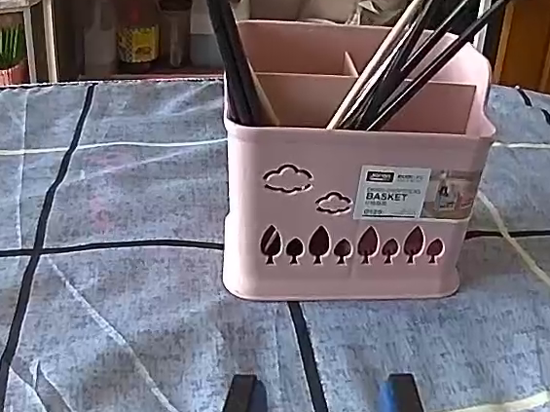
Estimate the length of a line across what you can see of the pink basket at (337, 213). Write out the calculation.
Actual size ~ 14.0 cm
Opposite edges: (228, 158), (481, 172)
Size in the image = sqrt((481 - 228)**2 + (172 - 158)**2) = 253 px
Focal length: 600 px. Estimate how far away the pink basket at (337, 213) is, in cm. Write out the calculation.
Depth = focal length * actual size / size in the image = 600 * 14.0 / 253 = 33.2 cm
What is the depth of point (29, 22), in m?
1.121
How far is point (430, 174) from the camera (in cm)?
32.5
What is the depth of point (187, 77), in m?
1.549
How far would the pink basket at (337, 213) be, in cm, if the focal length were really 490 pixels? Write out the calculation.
Depth = focal length * actual size / size in the image = 490 * 14.0 / 253 = 27.1 cm
